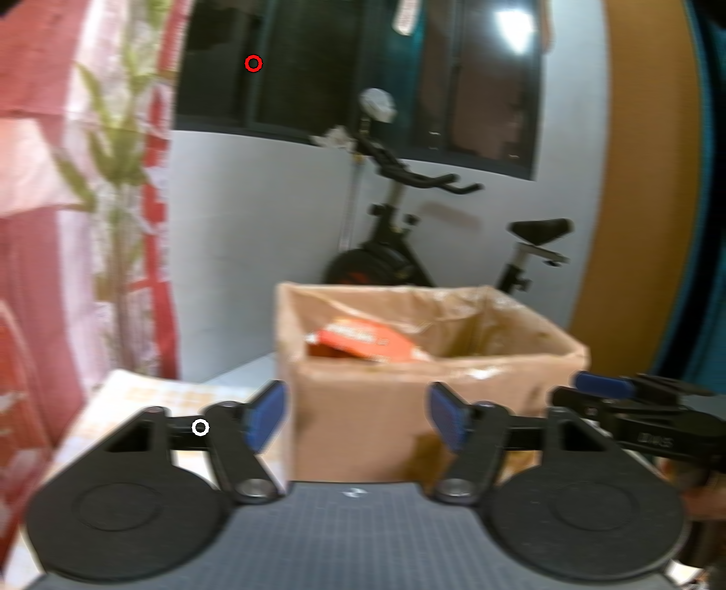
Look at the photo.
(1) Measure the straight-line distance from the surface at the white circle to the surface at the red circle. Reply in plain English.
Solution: Taking depth into account, the surface at the white circle and the surface at the red circle are 151.4 cm apart.
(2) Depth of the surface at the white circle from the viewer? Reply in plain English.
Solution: From the lens, the surface at the white circle is about 8.7 cm away.
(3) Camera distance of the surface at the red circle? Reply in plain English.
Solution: The surface at the red circle lies at roughly 109.8 cm from the camera.
